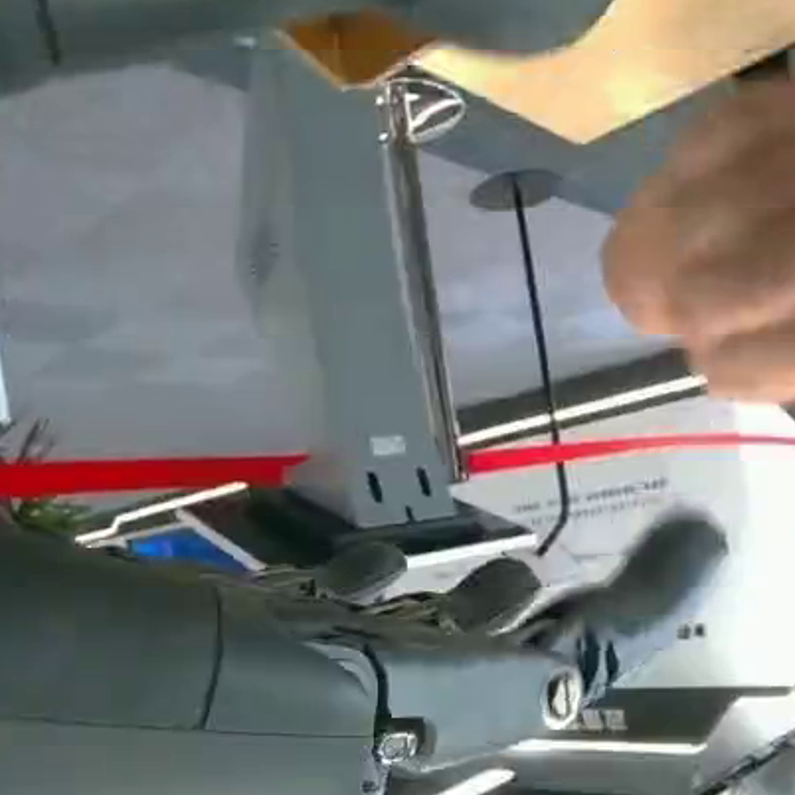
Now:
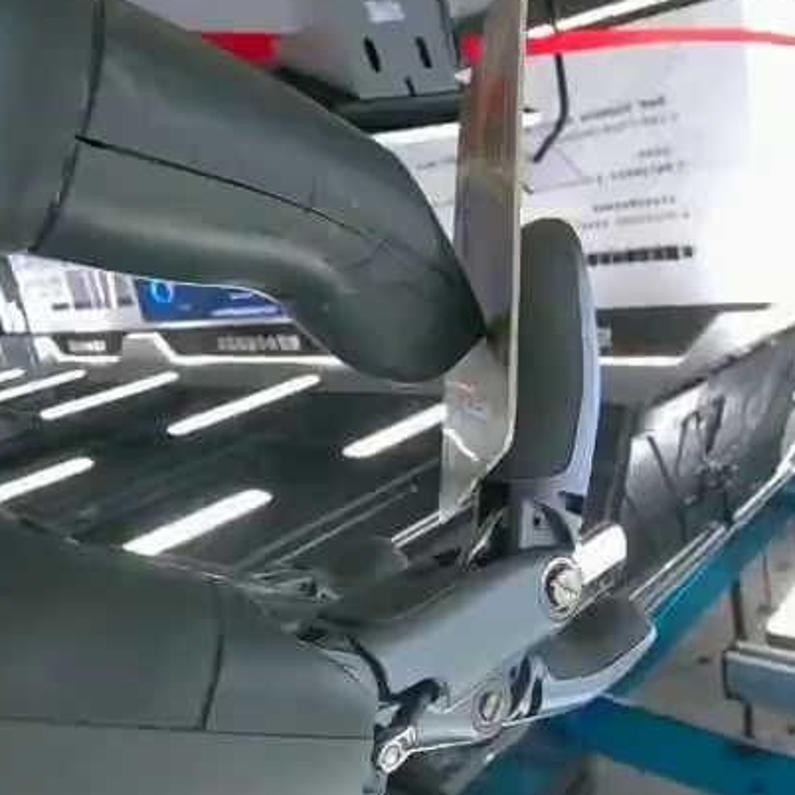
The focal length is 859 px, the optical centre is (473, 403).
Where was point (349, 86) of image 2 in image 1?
[350, 515]
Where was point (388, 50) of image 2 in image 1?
[390, 481]
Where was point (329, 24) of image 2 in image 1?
[335, 452]
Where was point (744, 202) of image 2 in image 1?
[752, 581]
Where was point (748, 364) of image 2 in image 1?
[772, 767]
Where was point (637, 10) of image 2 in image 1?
[636, 403]
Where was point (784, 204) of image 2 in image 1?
[792, 583]
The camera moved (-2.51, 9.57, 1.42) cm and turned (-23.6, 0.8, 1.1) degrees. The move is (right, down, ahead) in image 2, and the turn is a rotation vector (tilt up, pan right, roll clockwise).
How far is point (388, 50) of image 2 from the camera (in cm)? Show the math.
Match in image 1: (390, 481)
Lens distortion: small
Without the rotation = (390, 481) rotated by (23.6, -0.8, -1.1) degrees = (371, 119)
Shift in y = 119 - 50 = 69 px
Pixels from centre = 119 - 403 = -284 px
Depth = (focal length * move down - pixels from centre * move ahead) / shift = (859 * 9.57 - (-284) * 1.42) / 69 = (8220.63 - (-403.28)) / 69 = 8623.91 / 69 = 125.0 cm
